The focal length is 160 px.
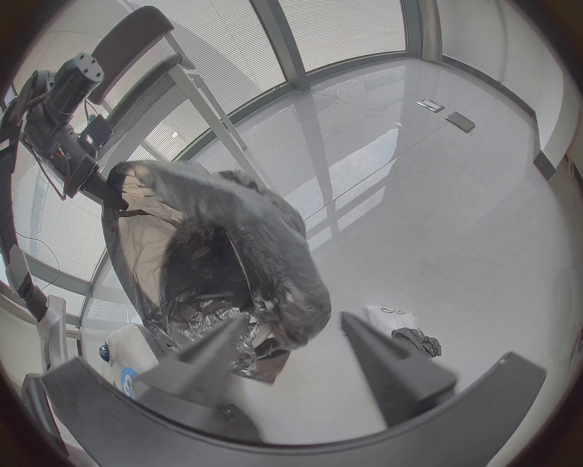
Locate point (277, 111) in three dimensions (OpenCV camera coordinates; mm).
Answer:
(-76, -696, 760)

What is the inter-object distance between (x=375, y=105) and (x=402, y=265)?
71.4 cm

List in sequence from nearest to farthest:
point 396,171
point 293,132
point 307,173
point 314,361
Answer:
point 314,361 → point 396,171 → point 307,173 → point 293,132

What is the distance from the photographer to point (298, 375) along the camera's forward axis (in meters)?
0.28

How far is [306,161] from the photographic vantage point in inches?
20.43

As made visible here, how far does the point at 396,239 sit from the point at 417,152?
328 millimetres

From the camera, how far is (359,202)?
0.40m

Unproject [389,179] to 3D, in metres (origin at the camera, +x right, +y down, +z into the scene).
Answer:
(0.280, -0.154, 0.392)

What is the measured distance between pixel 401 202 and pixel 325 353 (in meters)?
0.41

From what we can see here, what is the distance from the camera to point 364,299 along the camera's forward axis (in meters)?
0.31

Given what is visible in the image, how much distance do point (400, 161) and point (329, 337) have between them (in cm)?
52.6

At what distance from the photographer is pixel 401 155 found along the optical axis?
1.335 ft

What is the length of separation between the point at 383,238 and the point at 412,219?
9.5 centimetres

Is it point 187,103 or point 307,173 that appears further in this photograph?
point 187,103

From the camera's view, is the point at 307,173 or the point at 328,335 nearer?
the point at 328,335

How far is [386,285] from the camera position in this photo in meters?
0.30

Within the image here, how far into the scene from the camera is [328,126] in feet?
1.86

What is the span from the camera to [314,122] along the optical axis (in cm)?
60.5

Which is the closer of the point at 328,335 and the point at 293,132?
the point at 328,335

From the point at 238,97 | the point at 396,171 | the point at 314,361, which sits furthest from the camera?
the point at 238,97

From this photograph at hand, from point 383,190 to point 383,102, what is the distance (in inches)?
21.73

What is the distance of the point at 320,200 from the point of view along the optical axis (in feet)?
1.44

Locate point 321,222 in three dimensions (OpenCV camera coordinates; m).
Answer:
(0.079, -0.031, 0.412)
